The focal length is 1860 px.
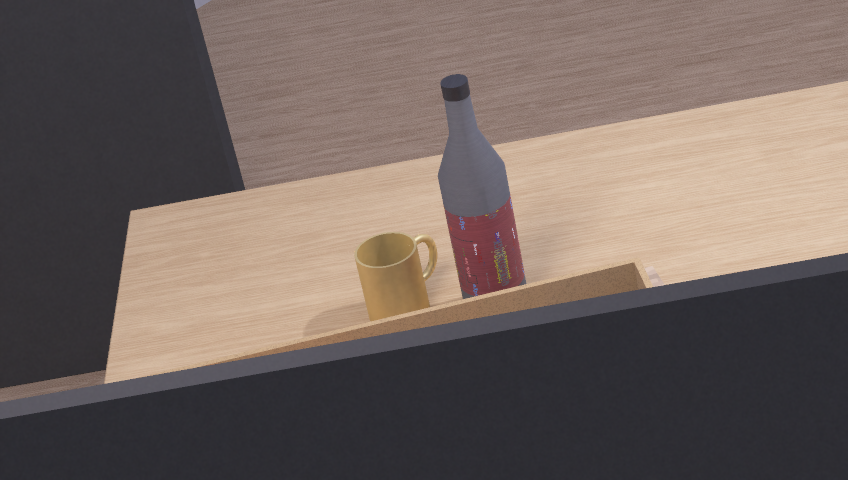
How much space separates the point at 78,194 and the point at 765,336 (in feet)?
6.849

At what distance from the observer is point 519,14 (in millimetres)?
4291

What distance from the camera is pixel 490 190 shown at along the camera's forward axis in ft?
6.718

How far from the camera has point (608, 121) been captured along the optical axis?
381.8cm

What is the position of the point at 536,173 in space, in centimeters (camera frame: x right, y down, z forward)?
(14.5, -8.6, 240.4)

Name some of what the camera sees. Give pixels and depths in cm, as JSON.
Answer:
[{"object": "mug", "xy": [394, 273], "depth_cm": 212.9}]

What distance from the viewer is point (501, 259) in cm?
209.6

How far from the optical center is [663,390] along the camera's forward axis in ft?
4.272

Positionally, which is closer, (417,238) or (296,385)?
(296,385)

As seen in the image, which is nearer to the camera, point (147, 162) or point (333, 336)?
point (333, 336)

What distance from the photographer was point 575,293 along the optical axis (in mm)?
2074

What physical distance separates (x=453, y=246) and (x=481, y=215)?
6.8 centimetres

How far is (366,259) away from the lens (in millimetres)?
2185

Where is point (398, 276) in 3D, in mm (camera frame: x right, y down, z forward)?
(-29, 42, 2133)

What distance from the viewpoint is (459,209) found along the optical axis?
2061mm

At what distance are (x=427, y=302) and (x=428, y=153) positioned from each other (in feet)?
5.492

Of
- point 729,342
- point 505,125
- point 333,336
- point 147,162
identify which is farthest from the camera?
point 505,125

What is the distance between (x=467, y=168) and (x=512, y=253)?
0.127 m
